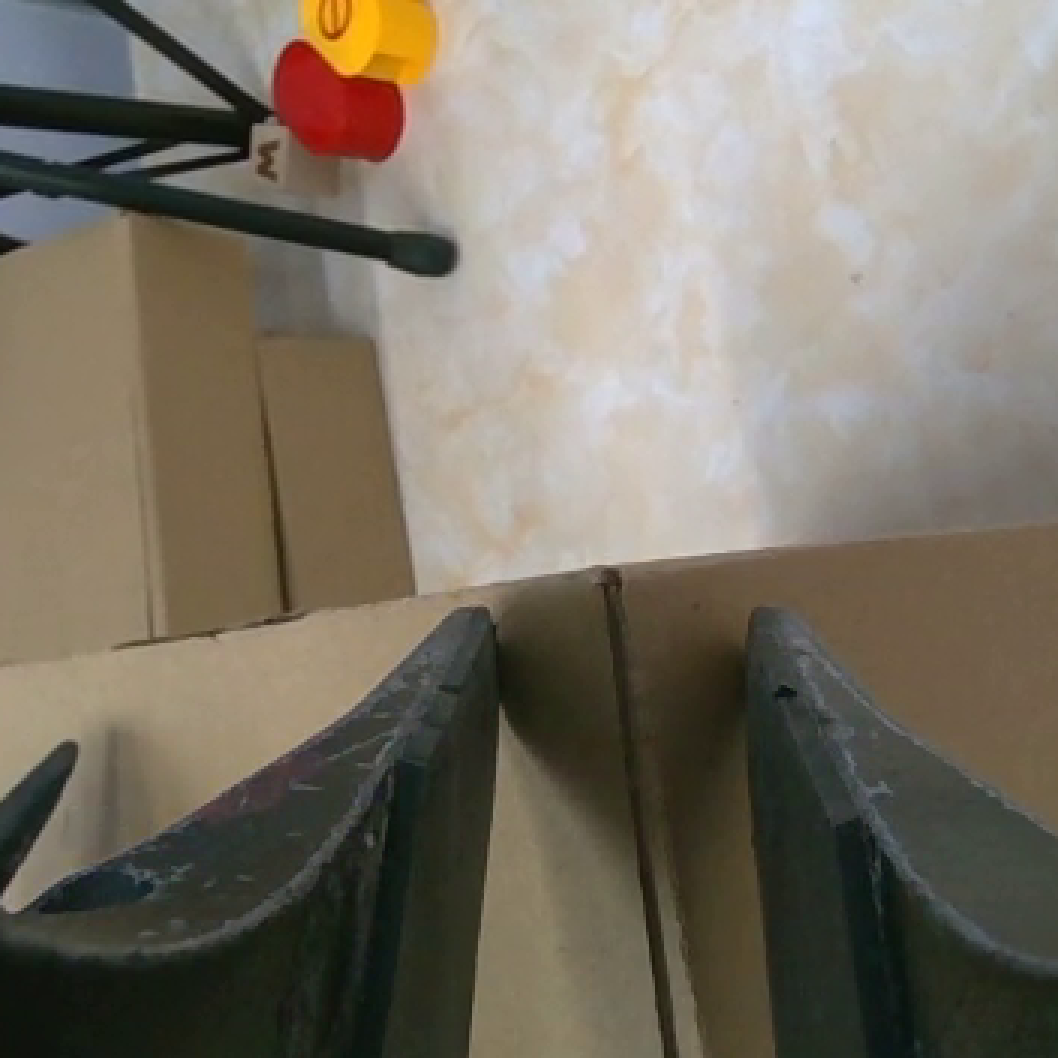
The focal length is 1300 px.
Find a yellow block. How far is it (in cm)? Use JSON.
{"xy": [362, 7], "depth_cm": 54.5}
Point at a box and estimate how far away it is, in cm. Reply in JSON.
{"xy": [43, 416], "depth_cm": 52.6}
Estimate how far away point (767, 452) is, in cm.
45.0
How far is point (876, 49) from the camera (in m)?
0.413
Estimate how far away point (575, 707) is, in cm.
14.1
